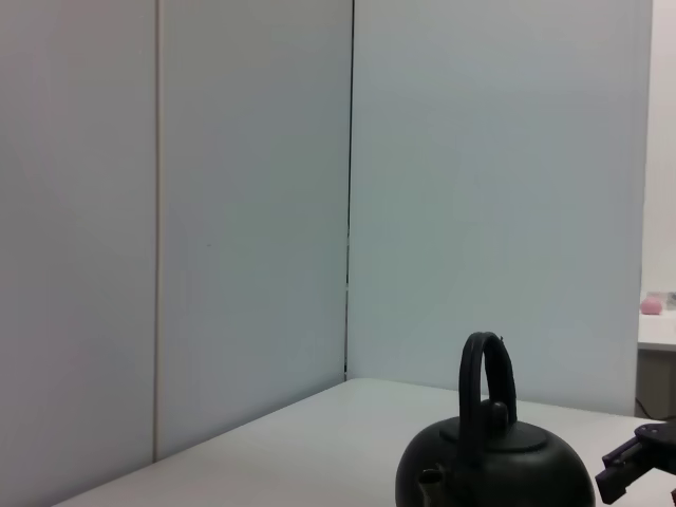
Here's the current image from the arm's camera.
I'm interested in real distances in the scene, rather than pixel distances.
Euclidean pixel (x=445, y=320)–pixel (x=500, y=216):
17 cm
range pixel (x=288, y=21) to pixel (x=544, y=34):
33 cm
point-to-point distance pixel (x=560, y=464)–pixel (x=515, y=198):
51 cm
pixel (x=560, y=464) distance to camera:
41 cm
estimated depth of pixel (x=544, y=34):
84 cm
camera range to pixel (x=500, y=216):
88 cm
pixel (x=563, y=284) depth (from camera):
85 cm
